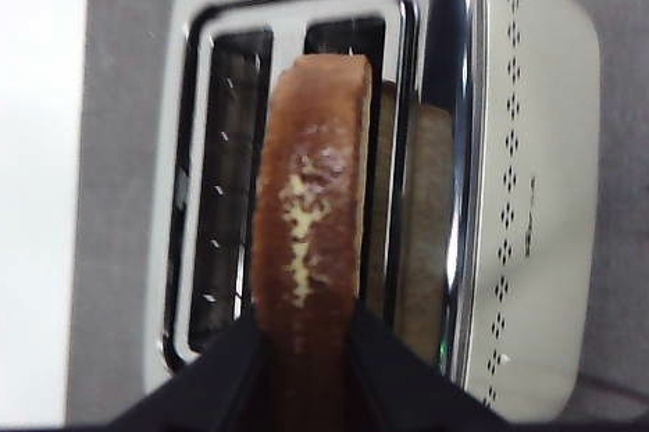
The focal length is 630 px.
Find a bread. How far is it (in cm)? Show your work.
Pixel: (310, 186)
Edge pixels: (251, 277), (358, 283)
Size in pixels = √((358 - 251)² + (283 - 277)²) = 107 px
Physical size ≈ 1.7 cm
Depth = focal length · physical size / size in pixels = 630 · 1.7 / 107 = 10.0 cm
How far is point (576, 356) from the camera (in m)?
0.320
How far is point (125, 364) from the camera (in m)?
0.596
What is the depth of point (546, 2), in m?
0.262
